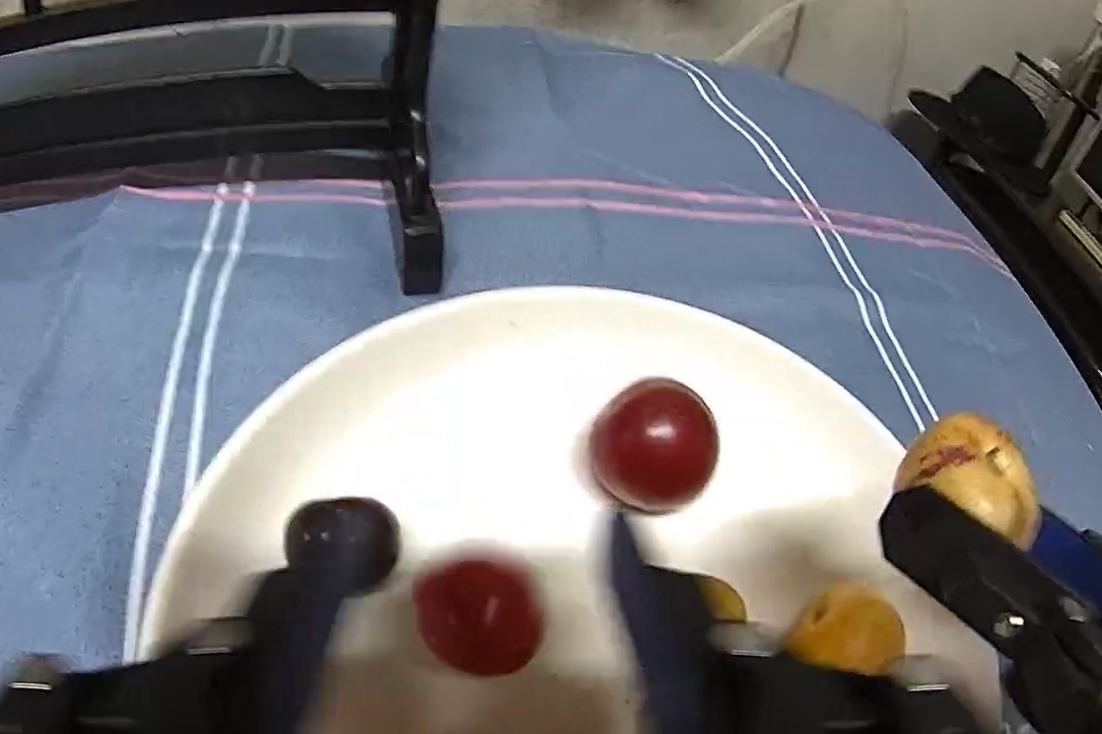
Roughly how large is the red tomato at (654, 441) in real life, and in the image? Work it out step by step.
True size ~ 3.9 cm
Endpoints: (654, 379), (654, 511)
Apparent size = 511 - 379 = 132 px
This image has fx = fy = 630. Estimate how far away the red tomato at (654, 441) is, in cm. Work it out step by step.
Depth = focal length * true size / apparent size = 630 * 3.9 / 132 = 18.6 cm
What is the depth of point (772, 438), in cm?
20.5
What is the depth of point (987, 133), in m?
0.745
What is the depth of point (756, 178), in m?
0.325
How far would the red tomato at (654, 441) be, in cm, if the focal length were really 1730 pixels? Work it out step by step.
Depth = focal length * true size / apparent size = 1730 * 3.9 / 132 = 51.1 cm
